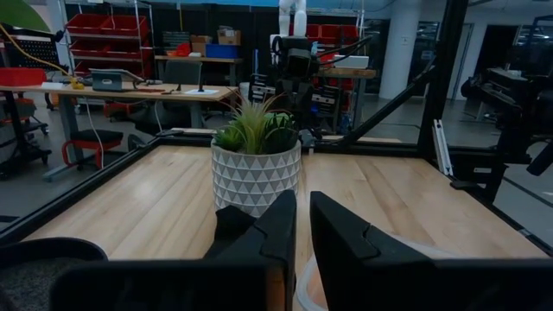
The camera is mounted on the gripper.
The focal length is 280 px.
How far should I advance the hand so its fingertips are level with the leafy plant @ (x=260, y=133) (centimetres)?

26.8 cm

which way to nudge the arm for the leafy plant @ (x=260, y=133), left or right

left

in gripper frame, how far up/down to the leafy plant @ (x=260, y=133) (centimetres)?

4.1 cm down

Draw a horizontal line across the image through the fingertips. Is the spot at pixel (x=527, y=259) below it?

yes

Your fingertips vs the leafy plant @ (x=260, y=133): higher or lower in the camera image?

lower

